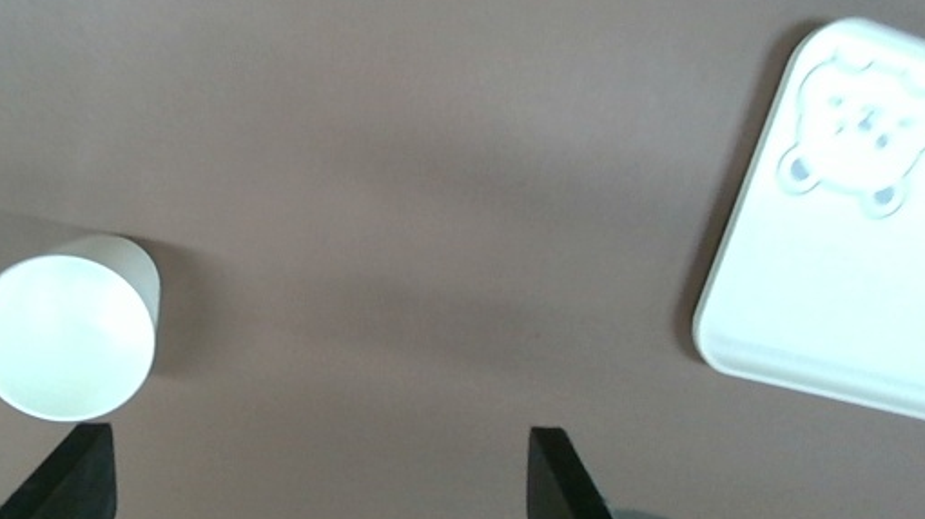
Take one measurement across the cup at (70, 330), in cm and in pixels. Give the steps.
Actual size: about 7.6 cm
Opposite edges: (42, 255), (103, 414)
Size in the image = sqrt((103 - 42)^2 + (414 - 255)^2) = 170 px
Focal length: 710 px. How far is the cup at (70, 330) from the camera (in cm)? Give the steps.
Distance from the camera = focal length * actual size / size in the image = 710 * 7.6 / 170 = 31.7 cm
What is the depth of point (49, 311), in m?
0.303
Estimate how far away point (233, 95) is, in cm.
37.4
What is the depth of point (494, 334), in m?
0.420
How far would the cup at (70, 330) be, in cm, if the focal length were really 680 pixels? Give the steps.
Distance from the camera = focal length * actual size / size in the image = 680 * 7.6 / 170 = 30.4 cm
